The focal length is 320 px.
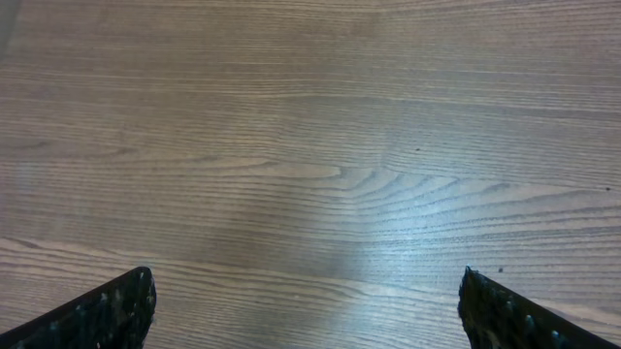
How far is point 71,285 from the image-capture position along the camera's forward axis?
0.355m

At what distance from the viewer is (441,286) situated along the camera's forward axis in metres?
0.328

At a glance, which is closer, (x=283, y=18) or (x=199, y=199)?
(x=199, y=199)

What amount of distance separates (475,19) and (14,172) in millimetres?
610

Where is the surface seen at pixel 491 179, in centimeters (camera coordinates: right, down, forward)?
(20.0, 0.5, 34.8)

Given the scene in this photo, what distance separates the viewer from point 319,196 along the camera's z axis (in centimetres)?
35.8

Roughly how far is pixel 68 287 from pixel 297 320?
10.39 inches

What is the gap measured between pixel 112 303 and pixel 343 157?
1.007ft

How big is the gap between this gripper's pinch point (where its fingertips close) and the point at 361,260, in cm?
25.7

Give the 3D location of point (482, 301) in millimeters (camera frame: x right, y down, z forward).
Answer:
(46, 34, 83)

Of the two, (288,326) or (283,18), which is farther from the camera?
(283,18)

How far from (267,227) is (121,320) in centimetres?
27.5

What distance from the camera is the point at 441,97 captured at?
0.373 metres

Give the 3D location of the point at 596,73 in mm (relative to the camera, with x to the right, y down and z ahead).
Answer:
(334, -120, 367)

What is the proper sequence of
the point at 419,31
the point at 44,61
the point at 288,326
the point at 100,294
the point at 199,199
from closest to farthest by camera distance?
the point at 100,294 → the point at 288,326 → the point at 199,199 → the point at 419,31 → the point at 44,61

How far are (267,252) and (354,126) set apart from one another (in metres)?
0.176

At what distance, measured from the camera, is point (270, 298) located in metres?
0.337

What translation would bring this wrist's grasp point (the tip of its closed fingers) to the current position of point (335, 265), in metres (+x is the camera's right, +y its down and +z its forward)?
(0.027, 0.063, 0.245)

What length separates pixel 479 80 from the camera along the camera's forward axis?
0.375 metres

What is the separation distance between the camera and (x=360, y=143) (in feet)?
1.207

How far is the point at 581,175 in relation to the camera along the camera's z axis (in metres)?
0.343

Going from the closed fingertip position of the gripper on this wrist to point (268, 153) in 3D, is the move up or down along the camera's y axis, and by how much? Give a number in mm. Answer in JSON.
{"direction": "up", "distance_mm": 59}

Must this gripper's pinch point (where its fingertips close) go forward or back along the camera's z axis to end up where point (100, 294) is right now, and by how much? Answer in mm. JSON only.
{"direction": "back", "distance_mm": 22}

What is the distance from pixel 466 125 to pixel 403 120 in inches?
2.84

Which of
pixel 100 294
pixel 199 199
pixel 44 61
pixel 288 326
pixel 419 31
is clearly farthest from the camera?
pixel 44 61

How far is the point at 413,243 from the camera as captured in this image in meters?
0.339

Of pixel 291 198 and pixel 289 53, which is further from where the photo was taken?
pixel 289 53
